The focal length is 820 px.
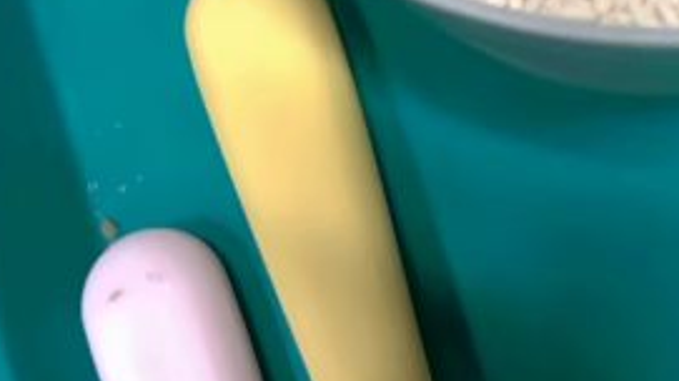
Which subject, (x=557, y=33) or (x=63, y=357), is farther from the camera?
(x=63, y=357)

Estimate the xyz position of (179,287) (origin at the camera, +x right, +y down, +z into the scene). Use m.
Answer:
(-0.023, 0.014, 0.124)

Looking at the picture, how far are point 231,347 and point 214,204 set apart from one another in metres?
0.024

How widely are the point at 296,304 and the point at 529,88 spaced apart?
4.7 cm

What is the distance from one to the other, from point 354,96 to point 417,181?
0.016 m

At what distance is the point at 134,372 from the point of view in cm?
12.2

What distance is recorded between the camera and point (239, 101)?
0.125 m

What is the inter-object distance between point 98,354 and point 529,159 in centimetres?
6.9

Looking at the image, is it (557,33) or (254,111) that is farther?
(254,111)

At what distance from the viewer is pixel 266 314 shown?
0.126 m

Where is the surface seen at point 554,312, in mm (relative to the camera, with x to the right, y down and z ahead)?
(31, 17, 113)

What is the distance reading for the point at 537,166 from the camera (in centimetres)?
11.8

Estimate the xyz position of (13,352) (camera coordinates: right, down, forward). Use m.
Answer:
(-0.045, 0.023, 0.123)

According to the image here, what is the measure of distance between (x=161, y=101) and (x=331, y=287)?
0.152 ft

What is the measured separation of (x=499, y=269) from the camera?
11.7cm

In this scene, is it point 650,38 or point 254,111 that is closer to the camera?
point 650,38

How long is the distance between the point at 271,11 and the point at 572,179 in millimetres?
51

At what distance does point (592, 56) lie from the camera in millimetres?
85

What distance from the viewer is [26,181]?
13.8 cm

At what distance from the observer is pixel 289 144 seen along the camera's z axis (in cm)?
12.2

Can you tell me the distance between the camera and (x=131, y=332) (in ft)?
0.403
